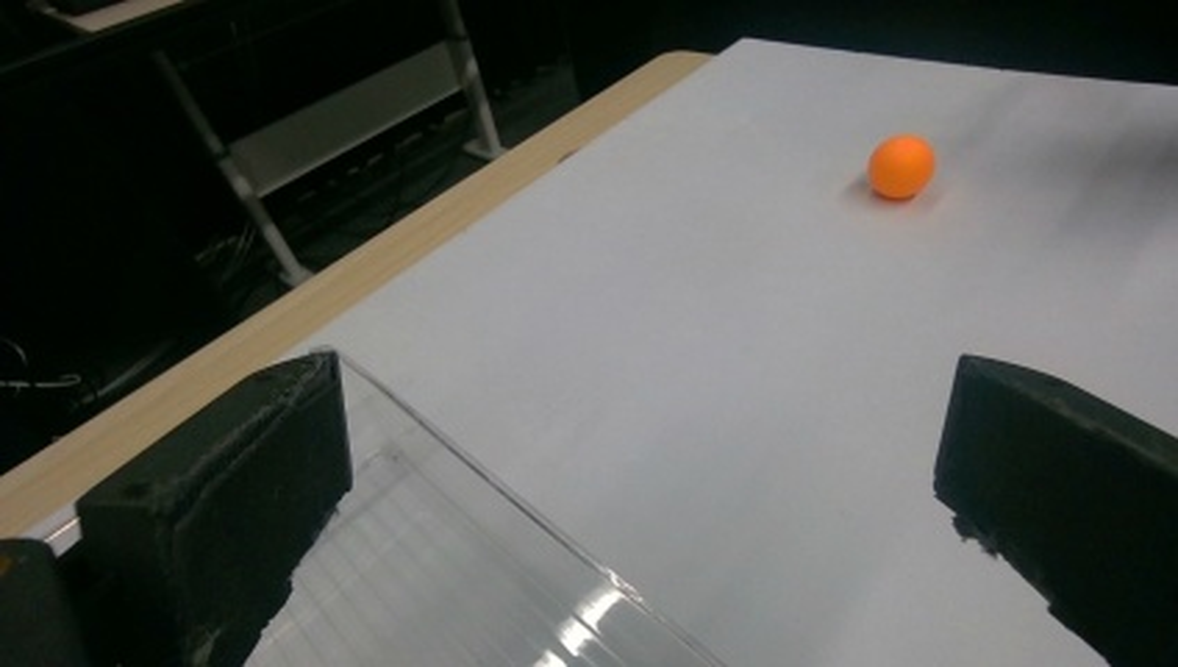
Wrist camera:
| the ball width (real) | 1.6 in. |
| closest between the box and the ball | The box. |
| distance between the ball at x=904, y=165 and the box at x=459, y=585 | 14.1 in. |
